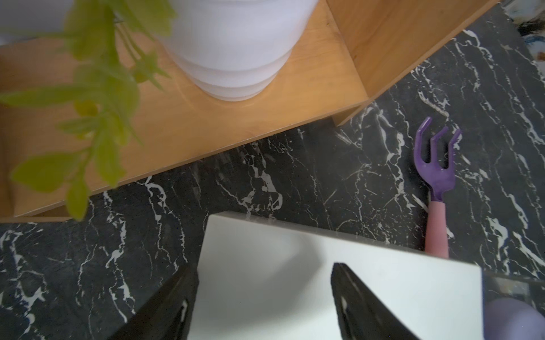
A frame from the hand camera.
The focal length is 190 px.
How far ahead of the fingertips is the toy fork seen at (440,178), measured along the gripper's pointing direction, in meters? 0.186 meters.
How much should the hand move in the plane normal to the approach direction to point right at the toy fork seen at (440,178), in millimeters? 263 millimeters to the right, 57 millimeters down.
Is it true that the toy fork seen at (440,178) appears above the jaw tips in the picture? Yes.
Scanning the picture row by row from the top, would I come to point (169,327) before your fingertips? No.
